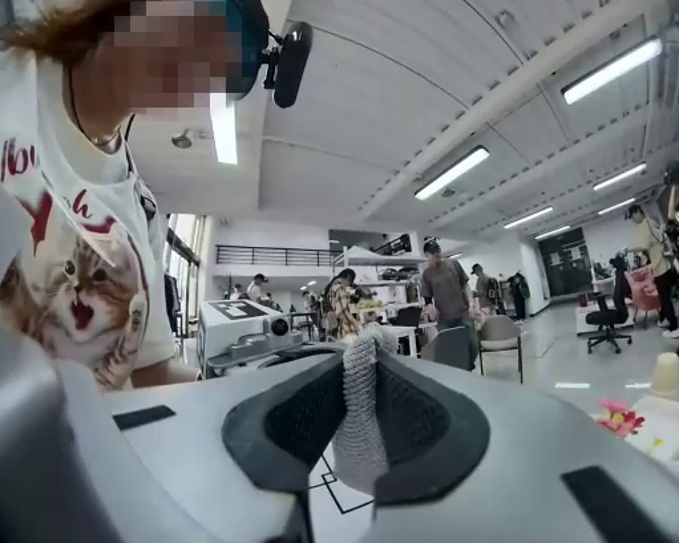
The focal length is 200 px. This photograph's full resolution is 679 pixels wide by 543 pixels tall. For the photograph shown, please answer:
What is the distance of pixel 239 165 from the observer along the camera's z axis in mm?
2357

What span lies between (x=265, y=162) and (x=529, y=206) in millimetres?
5782

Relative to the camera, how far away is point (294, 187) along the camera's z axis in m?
3.01

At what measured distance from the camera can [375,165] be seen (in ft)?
8.34

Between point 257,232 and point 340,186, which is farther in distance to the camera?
point 257,232

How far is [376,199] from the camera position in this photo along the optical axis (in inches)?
130.73

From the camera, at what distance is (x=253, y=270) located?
6.54 meters

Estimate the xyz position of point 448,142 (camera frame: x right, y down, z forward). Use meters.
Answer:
(1.223, -1.472, 1.818)

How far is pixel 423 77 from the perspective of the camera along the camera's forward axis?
1.23 m

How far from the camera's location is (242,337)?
0.613ft

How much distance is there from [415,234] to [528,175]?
264.8cm

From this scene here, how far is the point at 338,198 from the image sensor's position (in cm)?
343.3

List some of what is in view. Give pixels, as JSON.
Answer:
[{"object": "cloth", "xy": [359, 436]}]

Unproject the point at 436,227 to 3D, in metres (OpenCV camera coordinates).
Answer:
(2.283, -1.024, 4.319)

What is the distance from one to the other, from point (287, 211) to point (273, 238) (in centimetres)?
246.8

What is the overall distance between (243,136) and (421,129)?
201.0 centimetres

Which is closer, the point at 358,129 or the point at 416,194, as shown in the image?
the point at 358,129

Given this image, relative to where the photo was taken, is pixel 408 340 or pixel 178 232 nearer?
pixel 408 340
